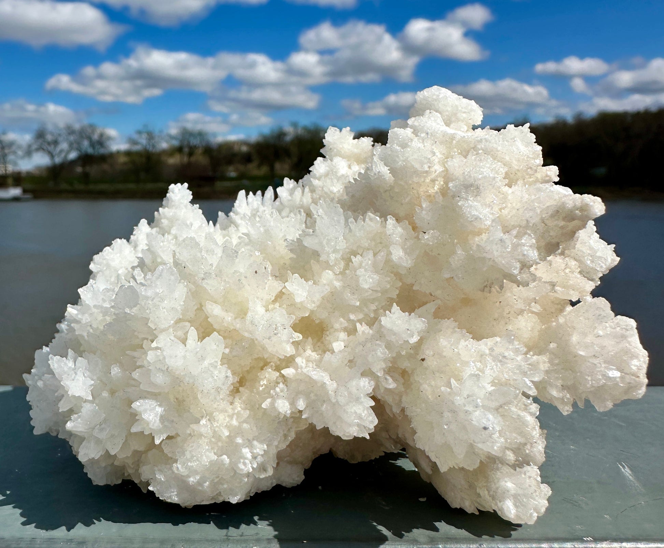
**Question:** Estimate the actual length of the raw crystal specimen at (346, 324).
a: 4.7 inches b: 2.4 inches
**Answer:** a

